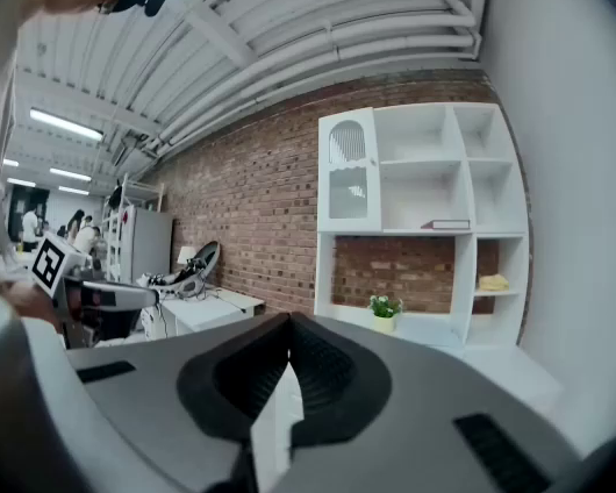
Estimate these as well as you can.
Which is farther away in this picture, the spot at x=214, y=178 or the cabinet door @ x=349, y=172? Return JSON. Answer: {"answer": "spot at x=214, y=178"}
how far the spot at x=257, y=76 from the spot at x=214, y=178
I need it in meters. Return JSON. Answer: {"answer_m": 1.152}
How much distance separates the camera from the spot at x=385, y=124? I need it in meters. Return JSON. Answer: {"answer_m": 0.832}
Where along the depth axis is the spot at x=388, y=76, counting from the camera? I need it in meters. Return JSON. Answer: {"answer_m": 0.971}
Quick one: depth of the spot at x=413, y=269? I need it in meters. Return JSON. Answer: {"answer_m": 0.967}
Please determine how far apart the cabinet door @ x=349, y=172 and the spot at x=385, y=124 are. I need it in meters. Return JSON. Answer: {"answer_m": 0.410}
